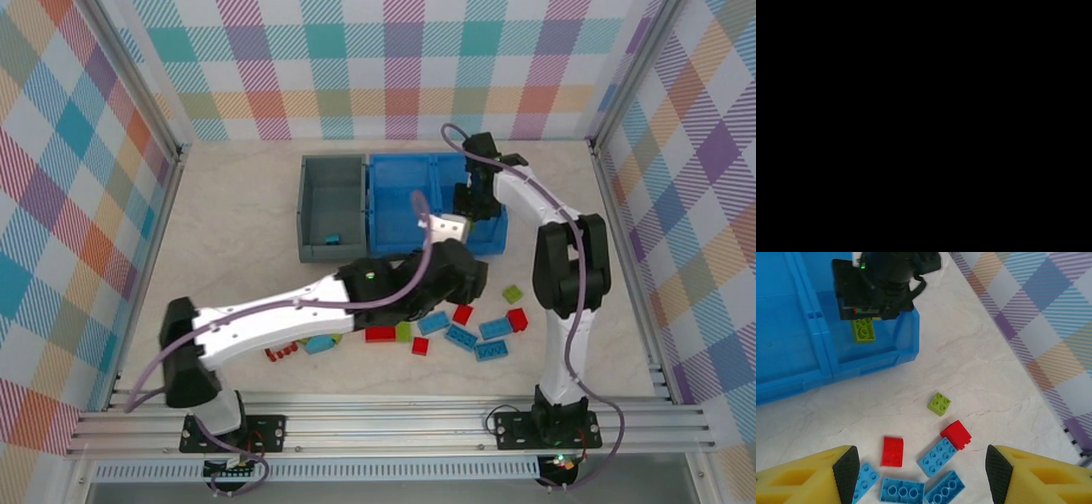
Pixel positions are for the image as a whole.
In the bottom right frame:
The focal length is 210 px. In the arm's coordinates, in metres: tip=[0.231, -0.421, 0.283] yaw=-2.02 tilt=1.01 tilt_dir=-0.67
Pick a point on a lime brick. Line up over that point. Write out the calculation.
Lime brick: at (864, 330)
Spot straight below the gripper: (867, 482)
Offset right in the image ≈ -0.039 m
Offset up in the image ≈ 0.228 m
Image right, in the arm's axes = (cos(yaw), sin(yaw)) = (cos(-2.02), sin(-2.02)) = (-0.434, -0.901)
Image up, in the arm's axes = (-sin(yaw), cos(yaw)) = (0.901, -0.434)
Move = offset right · image right + offset up · image up = -0.039 · (-0.434, -0.901) + 0.228 · (0.901, -0.434) = (0.222, -0.064) m
Target = tip + move = (0.231, -0.421) + (0.222, -0.064) = (0.453, -0.485) m
Length of the move = √(0.222² + (-0.064)²) = 0.231 m
Lined up already (within 0.02 m)? 0.231 ≥ 0.02, so no
